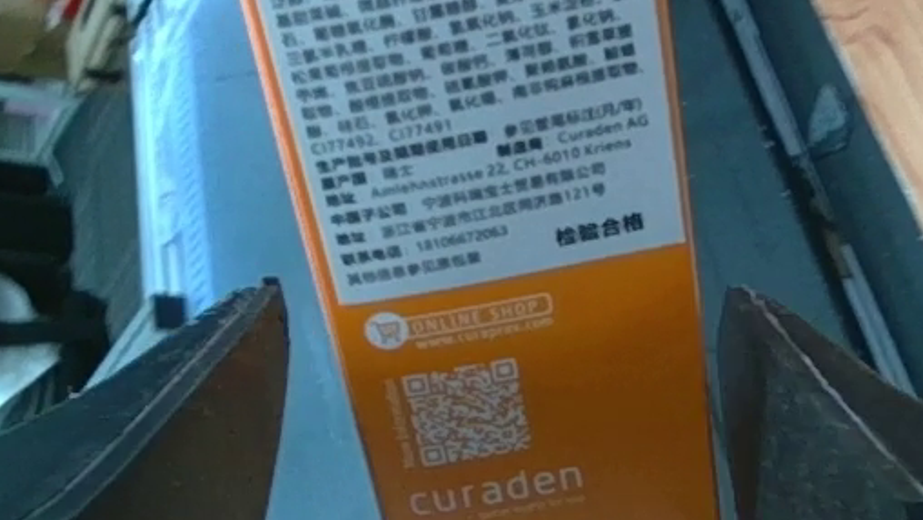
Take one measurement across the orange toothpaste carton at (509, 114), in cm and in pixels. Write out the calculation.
Actual span: about 3.9 cm
Opposite edges: (282, 150), (675, 88)
Span in the image = sqrt((675 - 282)^2 + (150 - 88)^2) = 398 px
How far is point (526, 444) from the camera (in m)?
0.13
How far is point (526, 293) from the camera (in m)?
0.12
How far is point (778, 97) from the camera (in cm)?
42.2
